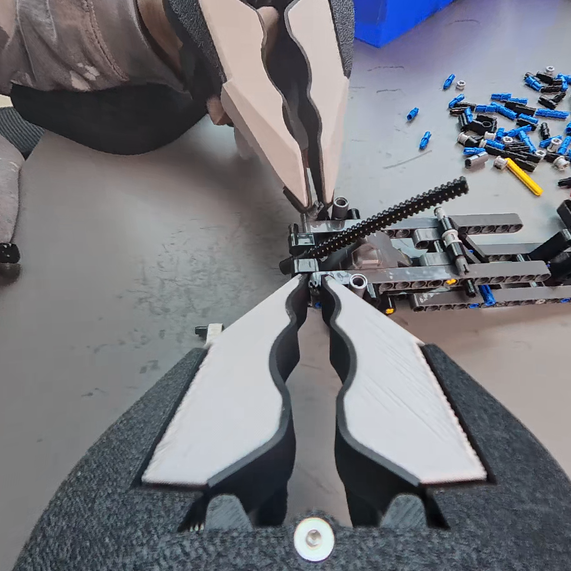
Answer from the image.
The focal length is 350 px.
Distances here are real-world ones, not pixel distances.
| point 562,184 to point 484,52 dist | 19.3 cm |
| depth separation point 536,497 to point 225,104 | 12.2 cm |
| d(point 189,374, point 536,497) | 7.6 cm |
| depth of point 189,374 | 8.7 cm |
